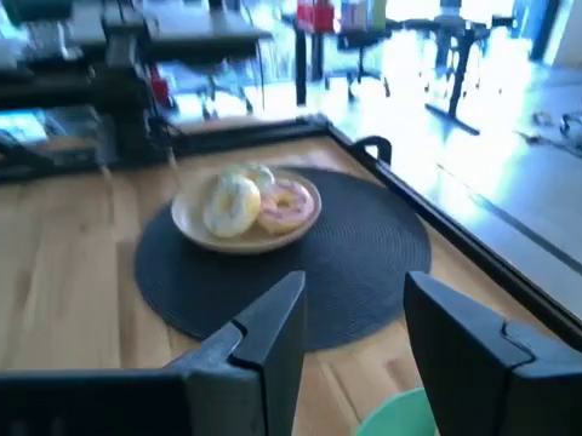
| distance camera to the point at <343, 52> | 12 feet |
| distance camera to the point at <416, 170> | 8 feet |
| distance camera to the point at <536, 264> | 6 feet |
